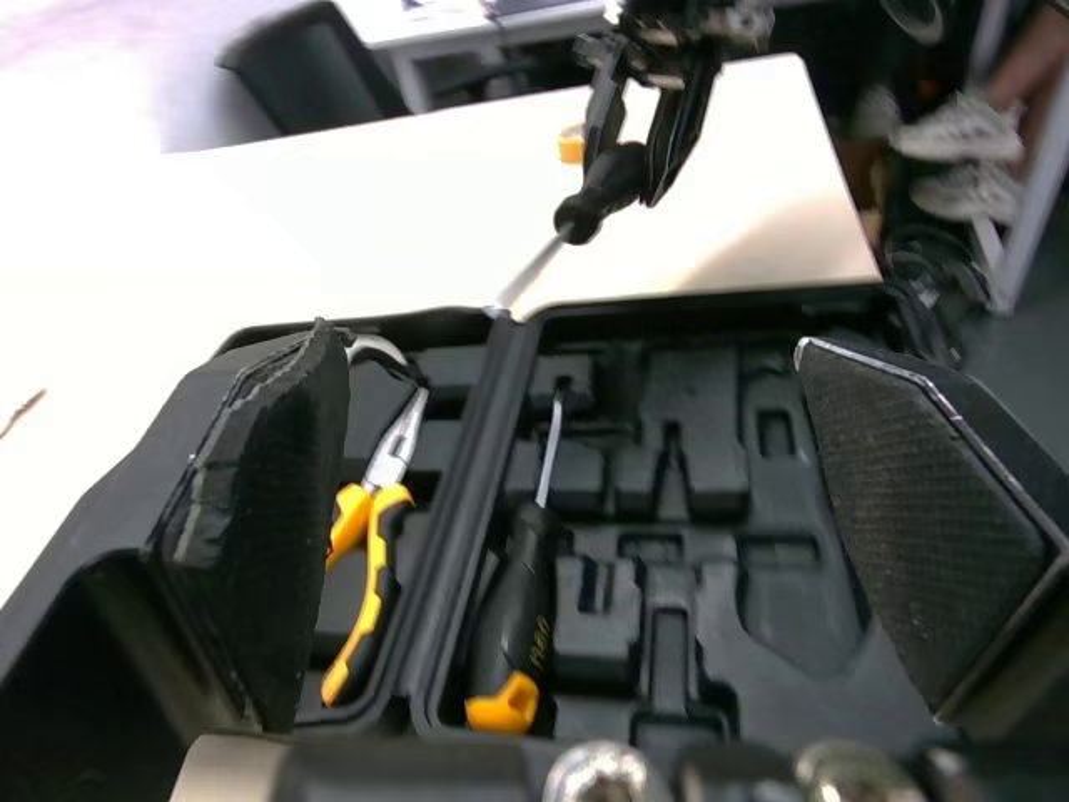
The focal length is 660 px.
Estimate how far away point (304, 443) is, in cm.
7.5
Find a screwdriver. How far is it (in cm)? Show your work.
Position in the image: (613, 182)
Edge pixels: (557, 229), (644, 154)
Apparent size = √((644 - 557)² + (229 - 154)²) = 115 px
Physical size ≈ 5.5 cm
Distance from the camera = focal length · physical size / apparent size = 660 · 5.5 / 115 = 31.6 cm
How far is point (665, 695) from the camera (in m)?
0.210
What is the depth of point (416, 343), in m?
0.359
